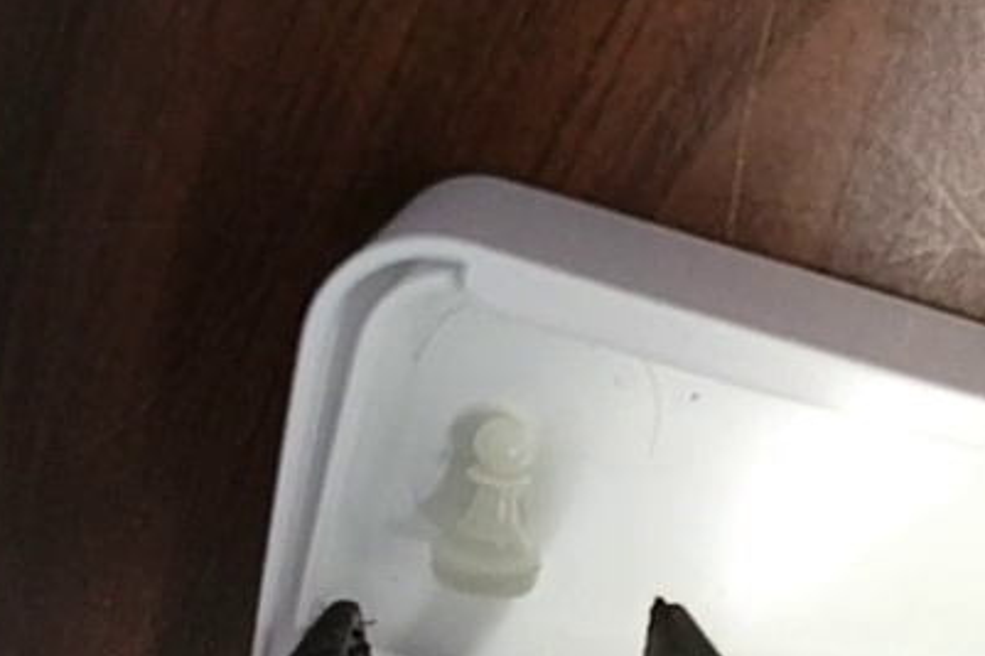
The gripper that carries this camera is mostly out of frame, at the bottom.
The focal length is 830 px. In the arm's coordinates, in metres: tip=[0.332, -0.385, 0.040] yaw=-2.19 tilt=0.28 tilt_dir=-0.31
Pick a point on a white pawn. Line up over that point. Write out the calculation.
White pawn: at (485, 556)
Where the gripper would land: (522, 534)
Gap right in the image ≈ -0.006 m
Gap up in the image ≈ -0.004 m
Image right, in the arm's axes = (cos(yaw), sin(yaw)) = (cos(-2.19), sin(-2.19)) = (-0.580, -0.814)
Image up, in the arm's axes = (-sin(yaw), cos(yaw)) = (0.814, -0.580)
Move = gap right × image right + gap up × image up = -0.006 × (-0.580, -0.814) + (-0.004) × (0.814, -0.580) = (0.000, 0.007) m
Goal = tip + move = (0.332, -0.385) + (0.000, 0.007) = (0.332, -0.378) m
Distance to move = √(0.000² + 0.007²) = 0.007 m
Lined up before the move (within 0.02 m)? 0.007 < 0.02, so yes
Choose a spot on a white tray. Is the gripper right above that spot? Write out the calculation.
White tray: at (964, 546)
Where the gripper would land: (522, 534)
Gap right in the image ≈ 0.073 m
Gap up in the image ≈ -0.006 m
Image right, in the arm's axes = (cos(yaw), sin(yaw)) = (cos(-2.19), sin(-2.19)) = (-0.580, -0.814)
Image up, in the arm's axes = (-sin(yaw), cos(yaw)) = (0.814, -0.580)
Move = gap right × image right + gap up × image up = 0.073 × (-0.580, -0.814) + (-0.006) × (0.814, -0.580) = (-0.047, -0.056) m
Goal = tip + move = (0.332, -0.385) + (-0.047, -0.056) = (0.285, -0.441) m
Distance to move = √((-0.047)² + (-0.056)²) = 0.073 m
Lined up (within 0.02 m)? 0.073 ≥ 0.02, so no
